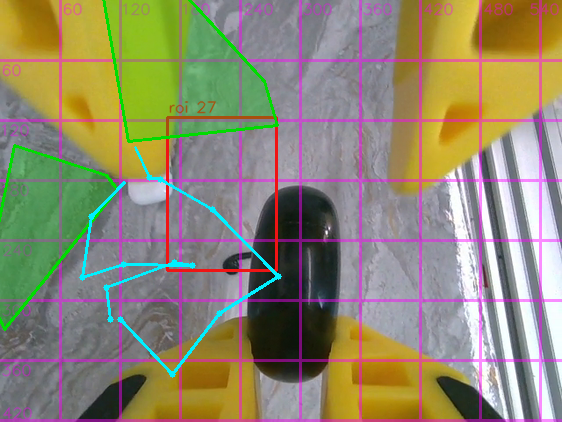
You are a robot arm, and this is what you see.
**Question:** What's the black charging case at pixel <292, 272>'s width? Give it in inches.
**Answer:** About 0.8 inches

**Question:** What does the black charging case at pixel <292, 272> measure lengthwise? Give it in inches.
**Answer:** About 1.8 inches

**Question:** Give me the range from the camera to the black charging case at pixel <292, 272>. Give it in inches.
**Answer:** About 2.9 inches

